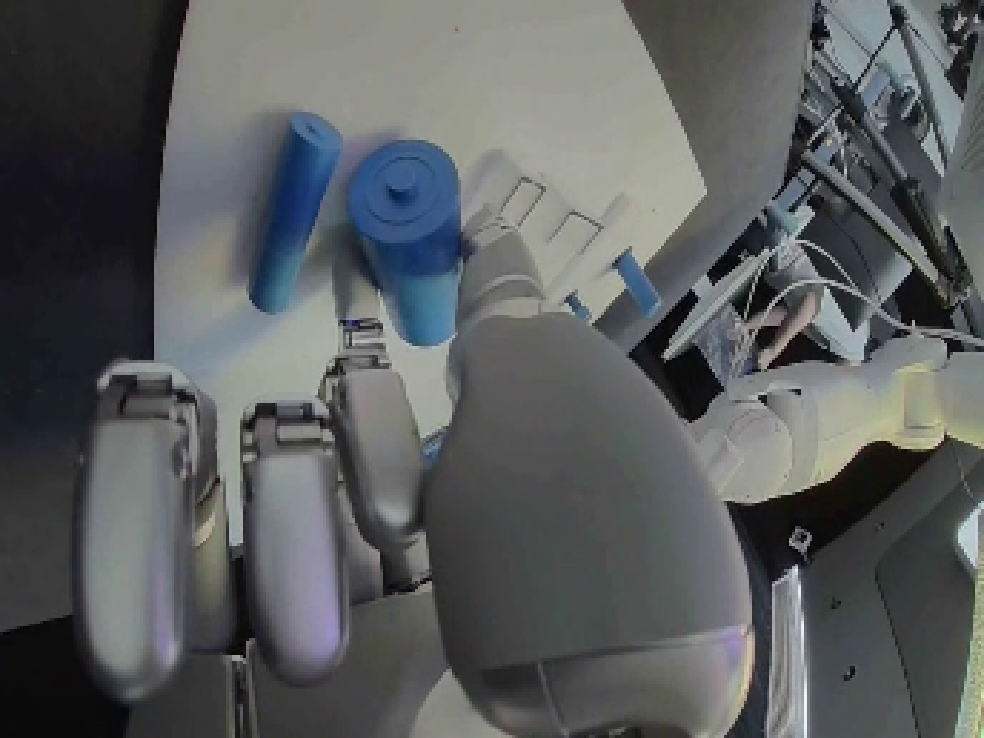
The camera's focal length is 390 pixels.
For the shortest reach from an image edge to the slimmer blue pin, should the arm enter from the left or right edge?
Left
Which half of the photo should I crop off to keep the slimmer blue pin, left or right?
Right
